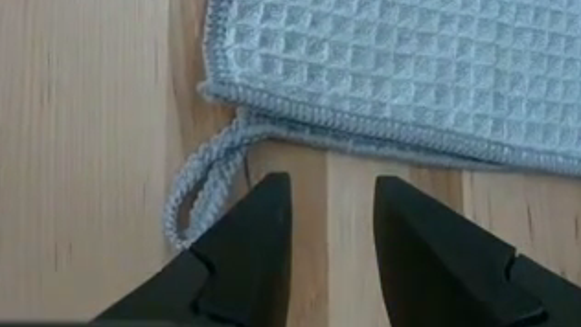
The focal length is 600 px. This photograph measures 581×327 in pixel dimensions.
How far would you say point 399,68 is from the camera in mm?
170

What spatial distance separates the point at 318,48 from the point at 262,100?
23 mm

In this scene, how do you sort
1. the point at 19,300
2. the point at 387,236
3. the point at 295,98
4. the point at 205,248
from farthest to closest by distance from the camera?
the point at 295,98 > the point at 19,300 > the point at 387,236 > the point at 205,248

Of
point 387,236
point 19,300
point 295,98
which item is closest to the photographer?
point 387,236

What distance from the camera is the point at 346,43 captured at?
0.16 metres

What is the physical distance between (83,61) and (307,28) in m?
0.06

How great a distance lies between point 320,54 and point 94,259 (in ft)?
0.26

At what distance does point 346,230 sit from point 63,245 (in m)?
0.07

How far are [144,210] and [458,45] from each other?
103 mm

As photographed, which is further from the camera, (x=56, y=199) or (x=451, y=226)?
(x=56, y=199)

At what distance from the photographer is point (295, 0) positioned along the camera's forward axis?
159 mm

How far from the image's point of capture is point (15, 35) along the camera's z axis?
13.5 cm

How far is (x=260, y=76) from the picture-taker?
6.08 inches

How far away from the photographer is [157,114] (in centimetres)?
14.5

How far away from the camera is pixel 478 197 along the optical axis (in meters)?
0.18

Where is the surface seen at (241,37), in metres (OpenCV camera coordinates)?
(-0.013, -0.033, 0.153)

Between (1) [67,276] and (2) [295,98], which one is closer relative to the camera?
(1) [67,276]

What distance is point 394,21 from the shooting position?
170mm

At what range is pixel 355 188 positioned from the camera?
16.3 centimetres

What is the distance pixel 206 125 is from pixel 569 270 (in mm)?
120

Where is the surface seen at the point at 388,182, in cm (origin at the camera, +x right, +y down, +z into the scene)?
(1.7, 0.3, 10.2)

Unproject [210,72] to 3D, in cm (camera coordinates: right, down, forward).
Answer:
(-2.0, -2.3, 15.0)

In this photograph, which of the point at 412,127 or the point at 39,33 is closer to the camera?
the point at 39,33
